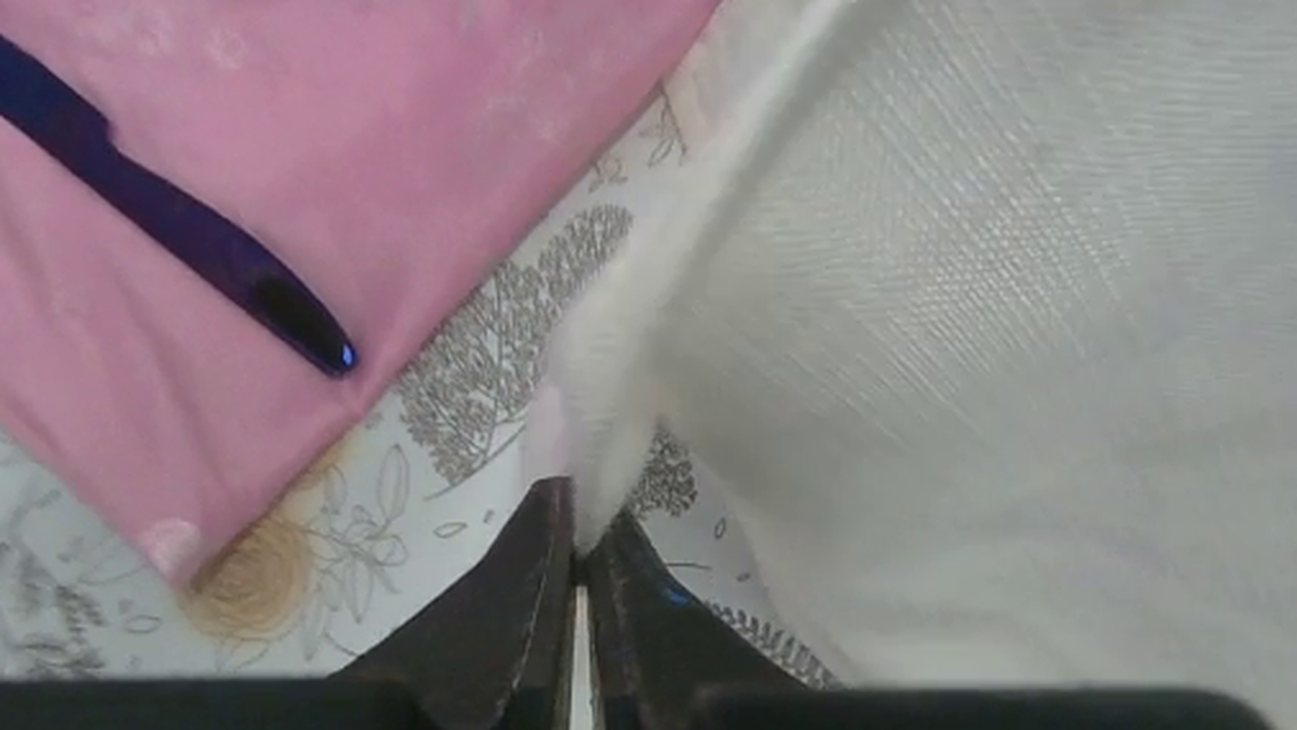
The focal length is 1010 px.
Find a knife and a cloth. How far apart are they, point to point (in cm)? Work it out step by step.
Knife: pixel (14, 85), depth ~ 28.5 cm
Cloth: pixel (385, 111), depth ~ 28.2 cm
Difference in the image plane ~ 10.8 cm
Depth difference = 28.5 - 28.2 = 0.3 cm
Total distance = sqrt(difference in the image plane**2 + depth difference**2) = sqrt(10.8**2 + 0.3**2) = 10.8 cm
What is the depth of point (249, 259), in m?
0.282
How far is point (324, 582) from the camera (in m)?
0.280
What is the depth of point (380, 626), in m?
0.279
